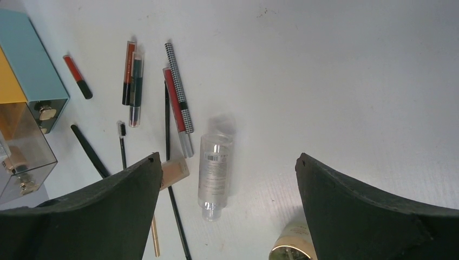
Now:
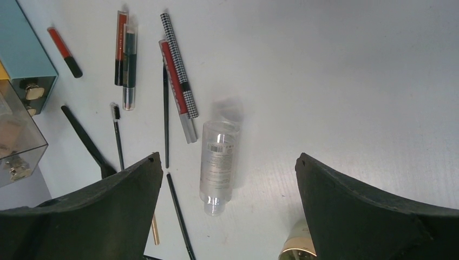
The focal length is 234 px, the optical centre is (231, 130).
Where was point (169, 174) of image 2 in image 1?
[170, 186]
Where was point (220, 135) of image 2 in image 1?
[216, 145]
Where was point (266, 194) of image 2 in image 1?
[258, 199]
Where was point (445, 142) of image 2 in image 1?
[401, 146]
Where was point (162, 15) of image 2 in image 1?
[166, 44]
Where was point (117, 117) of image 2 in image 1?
[123, 134]
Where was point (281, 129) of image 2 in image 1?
[269, 140]
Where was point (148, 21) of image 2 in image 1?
[153, 49]
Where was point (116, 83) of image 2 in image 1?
[124, 103]
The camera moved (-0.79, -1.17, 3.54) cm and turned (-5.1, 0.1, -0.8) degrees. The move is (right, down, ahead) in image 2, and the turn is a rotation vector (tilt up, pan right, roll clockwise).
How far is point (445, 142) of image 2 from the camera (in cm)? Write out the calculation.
Match in image 1: (401, 146)
Lens distortion: small
Corrected for the turn = (401, 146) rotated by (5.1, -0.1, 0.8) degrees = (400, 127)
Parallax in x = 400 − 445 = -45 px
Pixels from centre = 400 − 231 = 169 px
Depth = (focal length × move right − pixels from centre × move ahead) ÷ parallax = (234 × (-0.79) − 169 × 3.54) ÷ (-45) = (-184.86 − 598.26) ÷ (-45) = -783.12 ÷ (-45) = 17.4 cm
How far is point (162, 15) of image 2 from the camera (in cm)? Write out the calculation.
Match in image 1: (166, 44)
Lens distortion: small
Corrected for the turn = (166, 44) rotated by (5.1, -0.1, 0.8) degrees = (164, 18)
Parallax in y = 18 − 15 = 3 px, too small to triangulate
Depth by eye ≈ 27.5 cm
